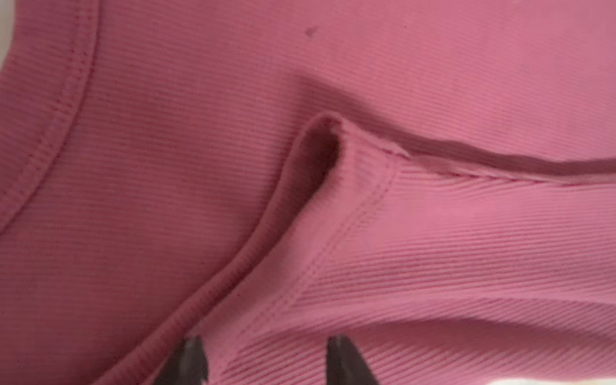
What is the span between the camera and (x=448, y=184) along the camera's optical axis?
0.477 feet

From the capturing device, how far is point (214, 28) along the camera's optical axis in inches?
4.40

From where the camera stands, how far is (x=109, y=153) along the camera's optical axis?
10.8cm

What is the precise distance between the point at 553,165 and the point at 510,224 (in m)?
0.03

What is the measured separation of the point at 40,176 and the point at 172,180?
36mm

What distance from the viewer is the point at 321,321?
0.465 ft

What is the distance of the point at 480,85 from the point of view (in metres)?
0.15

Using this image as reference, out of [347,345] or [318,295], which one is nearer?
[347,345]

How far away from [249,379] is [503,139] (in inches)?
4.75

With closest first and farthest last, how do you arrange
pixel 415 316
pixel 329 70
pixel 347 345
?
pixel 347 345 → pixel 329 70 → pixel 415 316

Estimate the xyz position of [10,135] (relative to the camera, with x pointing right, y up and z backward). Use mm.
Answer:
(-79, 14, -93)

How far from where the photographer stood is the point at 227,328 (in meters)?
0.12

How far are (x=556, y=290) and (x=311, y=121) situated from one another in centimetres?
12.9

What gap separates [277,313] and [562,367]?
0.14m

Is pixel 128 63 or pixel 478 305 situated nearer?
pixel 128 63

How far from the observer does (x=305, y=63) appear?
12.3 cm

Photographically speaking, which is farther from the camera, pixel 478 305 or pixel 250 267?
pixel 478 305

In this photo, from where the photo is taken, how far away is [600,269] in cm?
19.1

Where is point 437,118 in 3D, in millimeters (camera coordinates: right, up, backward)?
(45, 25, -142)

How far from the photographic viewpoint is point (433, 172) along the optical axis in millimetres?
142

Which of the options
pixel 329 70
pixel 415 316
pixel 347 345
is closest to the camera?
pixel 347 345

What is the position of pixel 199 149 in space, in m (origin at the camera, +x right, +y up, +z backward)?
(-0.034, 0.013, -0.117)

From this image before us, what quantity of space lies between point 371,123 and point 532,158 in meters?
0.07
